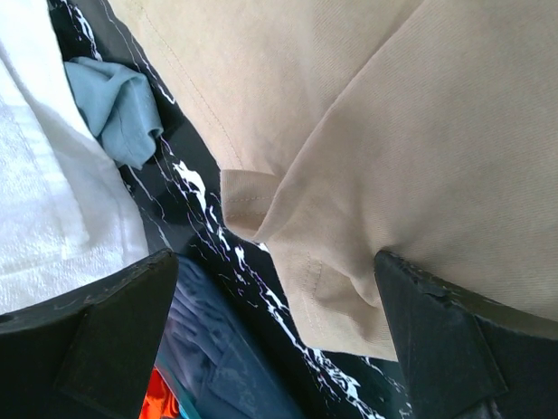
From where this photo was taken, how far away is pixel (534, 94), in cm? Approximately 8.6 centimetres
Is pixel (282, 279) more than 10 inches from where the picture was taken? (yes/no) No
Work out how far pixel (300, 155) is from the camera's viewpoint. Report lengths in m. Approximately 0.132 metres
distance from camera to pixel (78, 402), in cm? Approximately 7.8 centimetres
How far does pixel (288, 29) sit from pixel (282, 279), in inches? Approximately 4.3 inches
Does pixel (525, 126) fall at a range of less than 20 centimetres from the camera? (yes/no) Yes
